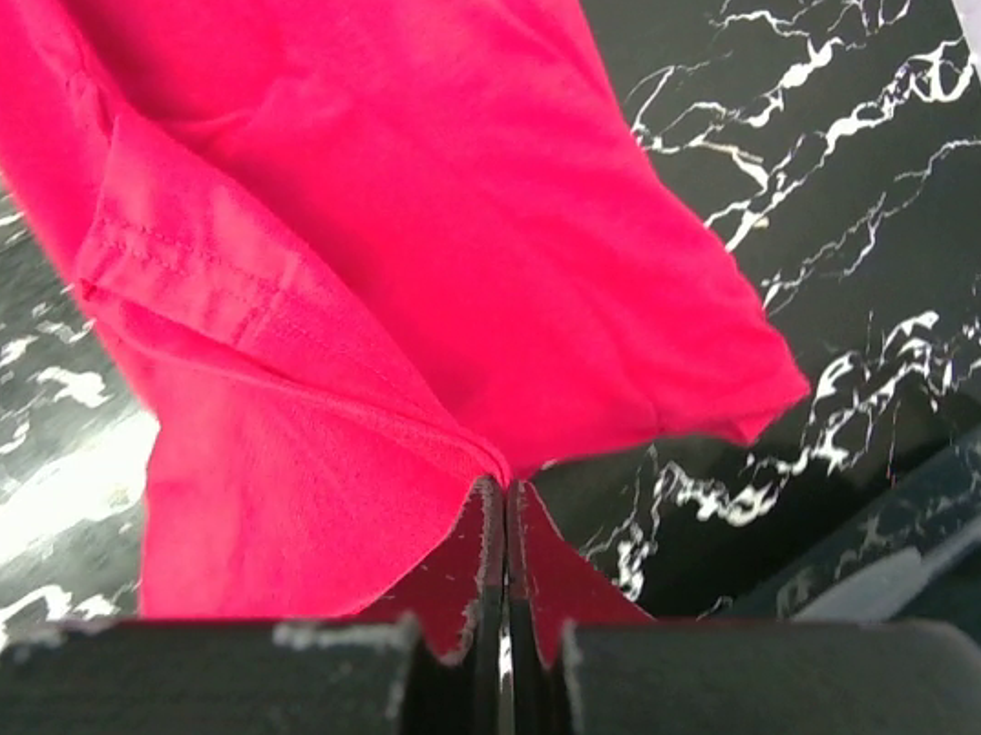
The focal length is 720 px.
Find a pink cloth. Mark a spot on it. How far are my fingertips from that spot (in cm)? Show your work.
Where the fingertips would meet: at (504, 496), depth ≈ 14.9 cm
Pink cloth: at (357, 220), depth ≈ 27.1 cm
Forward = object depth − fingertip depth = 27.1 − 14.9 = 12.2 cm
Right of the fingertips ≈ -5.7 cm
Down from the fingertips ≈ -8.8 cm
Total distance = √(forward² + right² + down²) = √(12.2² + (-5.7)² + (-8.8)²) = 16.1 cm
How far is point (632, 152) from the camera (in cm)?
29.1
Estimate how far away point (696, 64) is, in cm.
30.6
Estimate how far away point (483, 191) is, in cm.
28.1
